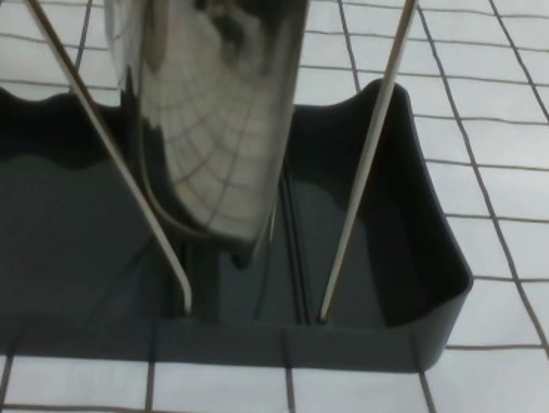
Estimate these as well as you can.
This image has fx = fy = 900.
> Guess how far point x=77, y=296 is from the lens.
32.5 centimetres
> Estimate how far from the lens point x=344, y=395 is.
30.2 centimetres
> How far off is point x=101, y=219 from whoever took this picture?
35.9 centimetres
